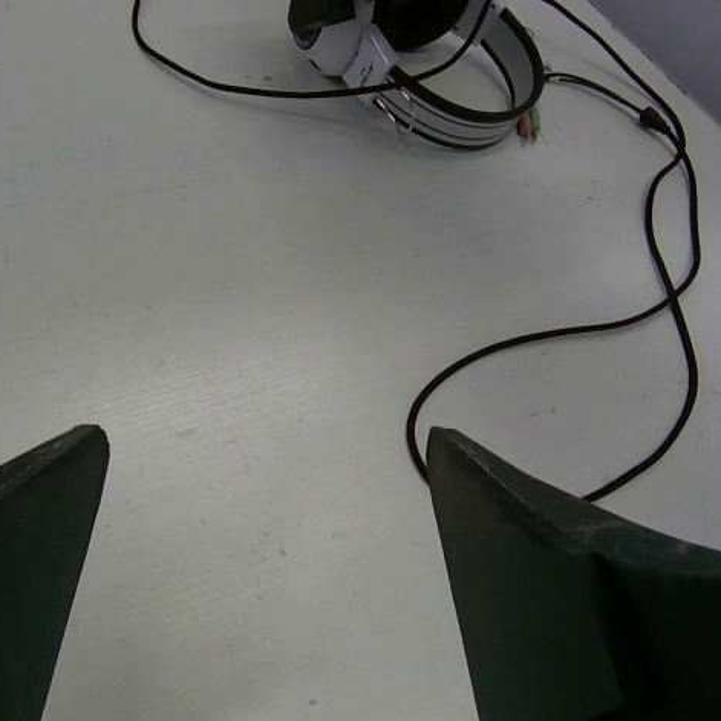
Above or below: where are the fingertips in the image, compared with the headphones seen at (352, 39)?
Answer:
The fingertips appear below the headphones seen at (352, 39) in the image.
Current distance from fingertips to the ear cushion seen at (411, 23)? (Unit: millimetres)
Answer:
Distance is 447 millimetres.
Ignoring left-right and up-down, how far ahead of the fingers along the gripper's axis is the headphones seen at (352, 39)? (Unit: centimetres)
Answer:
The headphones seen at (352, 39) is 37.0 centimetres ahead.
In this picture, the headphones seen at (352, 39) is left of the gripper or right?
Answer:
Right, I think.
